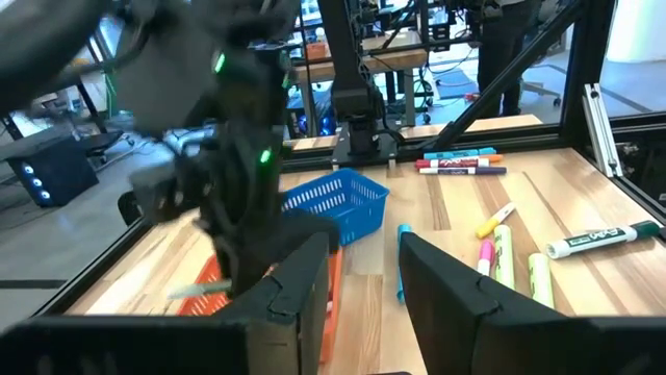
Q: Horizontal and vertical move so the jaws point at the pink marker? Report lengths in centimetres. Use a full sentence.
A: For a straight-on approach to the pink marker, shift the end effector 16.0 centimetres to the right and 13.9 centimetres down.
Q: How far must you still advance to be level with the pink marker? Report lengths in centimetres. Use a full sentence.
A: The fingertips would draw level with the pink marker after a forward move of 23.8 centimetres.
